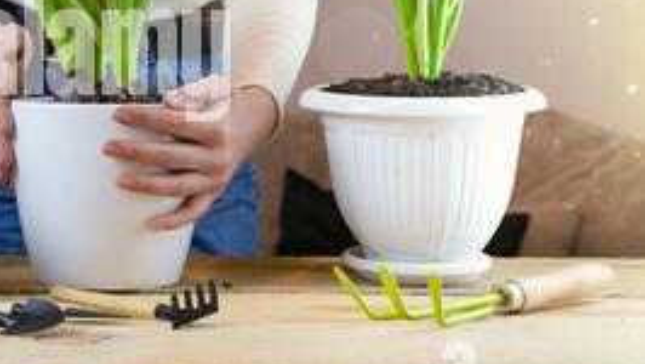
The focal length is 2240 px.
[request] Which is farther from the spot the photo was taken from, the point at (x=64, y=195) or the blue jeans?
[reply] The blue jeans
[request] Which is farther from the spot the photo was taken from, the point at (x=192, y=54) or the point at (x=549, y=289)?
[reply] The point at (x=192, y=54)
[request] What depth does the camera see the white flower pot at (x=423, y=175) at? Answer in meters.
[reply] 2.02 meters
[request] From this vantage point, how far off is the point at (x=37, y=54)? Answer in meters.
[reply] 2.14 meters
